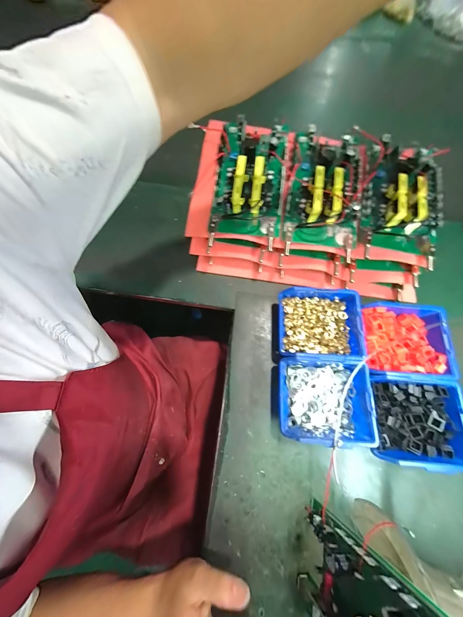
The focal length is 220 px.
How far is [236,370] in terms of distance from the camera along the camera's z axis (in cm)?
40.3

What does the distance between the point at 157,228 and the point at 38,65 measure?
36.0 cm

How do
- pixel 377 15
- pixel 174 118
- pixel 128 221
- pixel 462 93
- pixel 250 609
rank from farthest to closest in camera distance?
pixel 462 93 > pixel 377 15 > pixel 128 221 > pixel 250 609 > pixel 174 118

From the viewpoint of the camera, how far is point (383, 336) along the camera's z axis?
1.303ft

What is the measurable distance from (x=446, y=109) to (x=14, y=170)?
6.788 feet

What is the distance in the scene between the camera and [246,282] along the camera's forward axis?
1.509ft

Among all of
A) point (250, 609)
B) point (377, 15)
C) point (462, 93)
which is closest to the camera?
point (250, 609)

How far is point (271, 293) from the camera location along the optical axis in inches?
17.67

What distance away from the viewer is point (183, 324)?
1.017 meters

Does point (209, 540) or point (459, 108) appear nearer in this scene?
point (209, 540)

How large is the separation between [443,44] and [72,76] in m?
1.807

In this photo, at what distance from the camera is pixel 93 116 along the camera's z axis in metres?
0.163

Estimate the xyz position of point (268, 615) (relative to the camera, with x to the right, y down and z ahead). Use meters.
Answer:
(0.051, 0.420, 0.301)

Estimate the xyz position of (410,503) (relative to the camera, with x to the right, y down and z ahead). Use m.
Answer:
(0.279, 0.305, 0.345)

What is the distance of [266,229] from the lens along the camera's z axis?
0.399m

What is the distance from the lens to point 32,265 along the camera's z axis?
20.5 cm

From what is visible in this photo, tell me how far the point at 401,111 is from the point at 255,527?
6.870 ft

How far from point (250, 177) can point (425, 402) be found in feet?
1.582

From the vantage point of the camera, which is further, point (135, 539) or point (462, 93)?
point (462, 93)

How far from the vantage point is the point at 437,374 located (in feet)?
1.154

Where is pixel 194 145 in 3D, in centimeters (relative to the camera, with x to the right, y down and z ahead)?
(-8.5, -36.9, 49.9)

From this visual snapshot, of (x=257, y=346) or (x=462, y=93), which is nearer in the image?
(x=257, y=346)

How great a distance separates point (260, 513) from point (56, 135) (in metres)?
0.501
